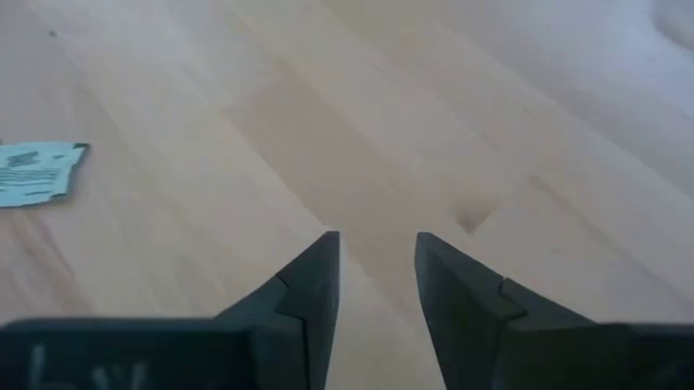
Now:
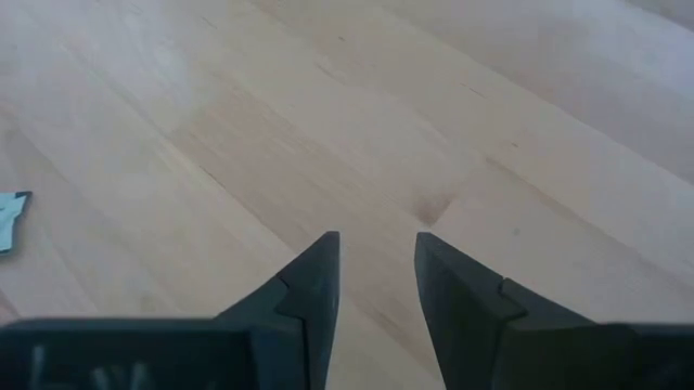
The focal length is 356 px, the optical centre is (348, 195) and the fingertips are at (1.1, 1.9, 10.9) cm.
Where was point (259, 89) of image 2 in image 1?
[315, 81]
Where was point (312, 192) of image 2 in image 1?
[358, 186]
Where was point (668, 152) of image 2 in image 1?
out of view
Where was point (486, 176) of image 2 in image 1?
[528, 192]
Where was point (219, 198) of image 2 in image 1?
[268, 179]
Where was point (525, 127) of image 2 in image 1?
[570, 151]
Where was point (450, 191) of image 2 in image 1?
[492, 202]
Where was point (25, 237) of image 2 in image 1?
[79, 185]
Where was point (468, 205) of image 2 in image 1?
[509, 218]
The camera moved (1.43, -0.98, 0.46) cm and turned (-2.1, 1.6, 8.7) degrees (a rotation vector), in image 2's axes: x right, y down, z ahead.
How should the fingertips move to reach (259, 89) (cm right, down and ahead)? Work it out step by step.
Match in image 1: (315, 81)
Lens distortion: small
With the camera's turn undone = (315, 81) rotated by (2.1, -1.6, -8.7) degrees = (286, 73)
Disparity in x = 286 - 259 = 27 px
Pixels from centre = 286 - 348 = -62 px
Depth = (focal length · move right - pixels from centre · move ahead) / disparity = (356 · 1.43 - (-62) · 0.46) / 27 = (509.08 - (-28.52)) / 27 = 537.6 / 27 = 19.9 cm
Right of the camera = (x - centre x) · depth / focal length = (259 - 348) · 19.9 / 356 = -5.0 cm
Down from the camera = (y - centre y) · depth / focal length = (89 - 195) · 19.9 / 356 = -5.9 cm
From the fingertips = (right, down, depth) - fingertips = (-5.0, -5.9, 19.9) - (1.1, 1.9, 10.9) = (-6.1, -7.8, 9.0) cm
Between the fingers? no
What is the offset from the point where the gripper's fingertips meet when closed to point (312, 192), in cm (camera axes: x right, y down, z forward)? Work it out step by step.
Match in image 1: (358, 186)
Lens distortion: small
With the camera's turn undone = (358, 186) rotated by (2.1, -1.6, -8.7) degrees = (346, 172)
Disparity in x = 346 - 312 = 34 px
Pixels from centre = 346 - 348 = -2 px
Depth = (focal length · move right - pixels from centre · move ahead) / disparity = (356 · 1.43 - (-2) · 0.46) / 34 = (509.08 - (-0.92)) / 34 = 510 / 34 = 15.0 cm
Right of the camera = (x - centre x) · depth / focal length = (312 - 348) · 15.0 / 356 = -1.5 cm
Down from the camera = (y - centre y) · depth / focal length = (192 - 195) · 15.0 / 356 = -0.1 cm
From the fingertips = (right, down, depth) - fingertips = (-1.5, -0.1, 15.0) - (1.1, 1.9, 10.9) = (-2.6, -2.0, 4.1) cm
Between the fingers? no
